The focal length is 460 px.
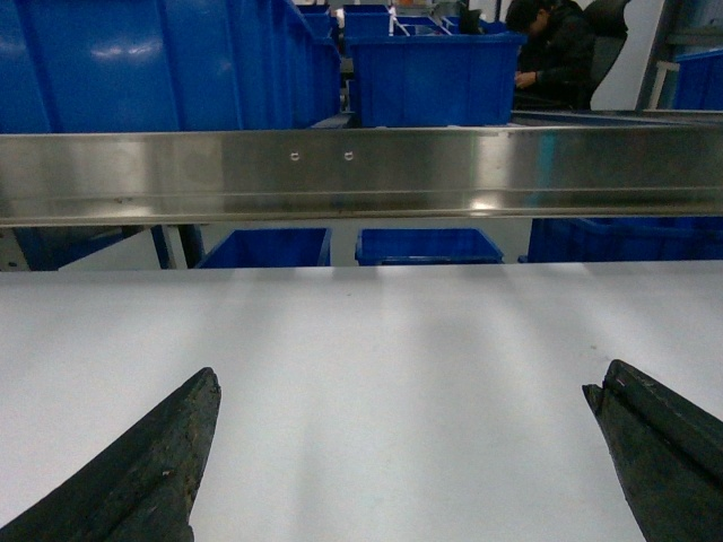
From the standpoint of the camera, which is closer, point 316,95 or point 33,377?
point 33,377

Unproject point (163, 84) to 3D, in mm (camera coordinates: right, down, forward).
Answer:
(-211, -202, 459)

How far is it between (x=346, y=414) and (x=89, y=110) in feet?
1.328

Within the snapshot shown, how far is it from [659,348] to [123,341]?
21.07 inches

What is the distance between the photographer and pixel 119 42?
44.4 centimetres

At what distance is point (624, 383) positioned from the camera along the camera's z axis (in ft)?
0.314

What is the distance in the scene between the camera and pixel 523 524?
0.963 feet

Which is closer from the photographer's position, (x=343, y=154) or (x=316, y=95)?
(x=343, y=154)

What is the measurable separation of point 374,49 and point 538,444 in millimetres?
803

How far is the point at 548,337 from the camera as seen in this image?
46.7 cm

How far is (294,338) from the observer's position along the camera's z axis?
18.37 inches

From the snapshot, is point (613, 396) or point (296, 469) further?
point (296, 469)

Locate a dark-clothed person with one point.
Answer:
[554, 58]

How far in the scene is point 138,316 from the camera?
0.501 metres

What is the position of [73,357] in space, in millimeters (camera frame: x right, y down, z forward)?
(-291, 71, 445)

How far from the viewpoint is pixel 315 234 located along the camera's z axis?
1.491 m

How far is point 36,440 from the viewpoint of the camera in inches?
14.08

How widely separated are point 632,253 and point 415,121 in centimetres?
50.0
